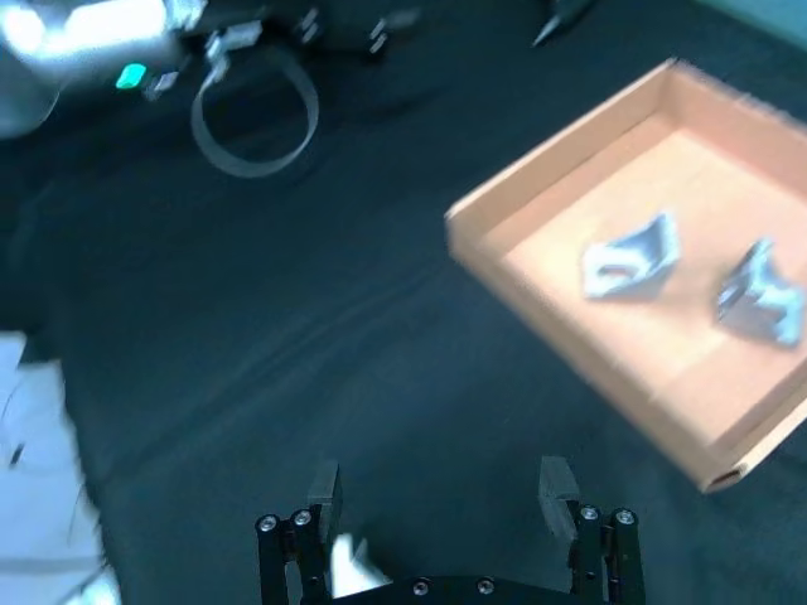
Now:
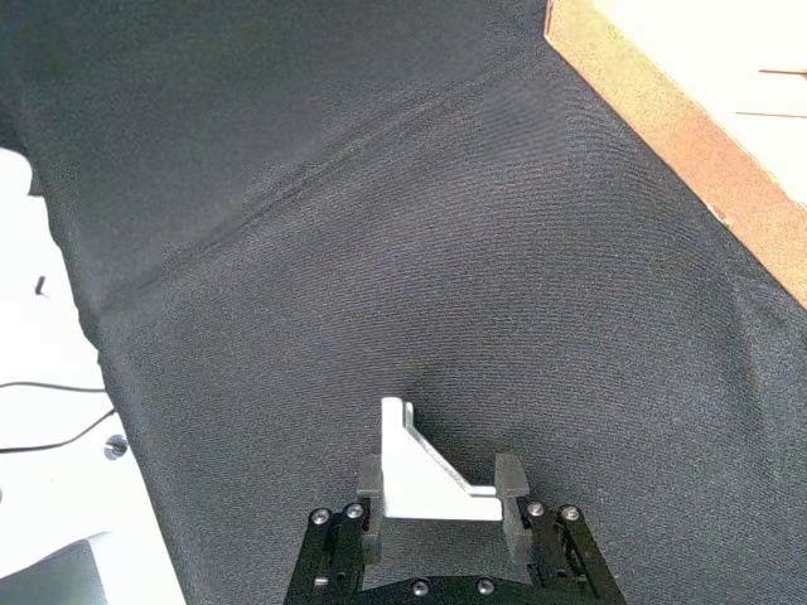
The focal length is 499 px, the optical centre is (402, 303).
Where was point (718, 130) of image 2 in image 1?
[565, 316]
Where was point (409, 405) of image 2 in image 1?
[363, 540]
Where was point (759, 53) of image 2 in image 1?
[602, 254]
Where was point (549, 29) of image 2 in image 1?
[450, 249]
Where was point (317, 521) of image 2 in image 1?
on the gripper
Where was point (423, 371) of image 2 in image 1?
[371, 514]
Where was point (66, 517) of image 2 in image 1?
out of view
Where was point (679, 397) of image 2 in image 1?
hidden
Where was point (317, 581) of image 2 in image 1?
on the gripper
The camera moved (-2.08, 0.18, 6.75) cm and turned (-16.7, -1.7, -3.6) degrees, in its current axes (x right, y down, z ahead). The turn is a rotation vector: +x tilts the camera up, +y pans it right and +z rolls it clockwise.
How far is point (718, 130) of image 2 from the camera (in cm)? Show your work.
Same point in image 1: (565, 316)
Lens distortion: small
With the camera's turn undone = (565, 316) rotated by (16.7, 1.7, 3.6) degrees = (591, 178)
Shift in x = 591 - 718 = -127 px
Pixels from centre = 591 - 402 = 189 px
Depth = (focal length * move right - pixels from centre * move ahead) / shift = (499 * (-2.08) - 189 * 6.75) / (-127) = (-1037.92 - 1275.75) / (-127) = -2313.67 / (-127) = 18.2 cm
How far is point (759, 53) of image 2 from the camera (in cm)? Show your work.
Same point in image 1: (602, 254)
Lens distortion: small
With the camera's turn undone = (602, 254) rotated by (16.7, 1.7, 3.6) degrees = (642, 111)
Shift in x = 642 - 759 = -117 px
Pixels from centre = 642 - 402 = 240 px
Depth = (focal length * move right - pixels from centre * move ahead) / shift = (499 * (-2.08) - 240 * 6.75) / (-117) = (-1037.92 - 1620) / (-117) = -2657.92 / (-117) = 22.7 cm
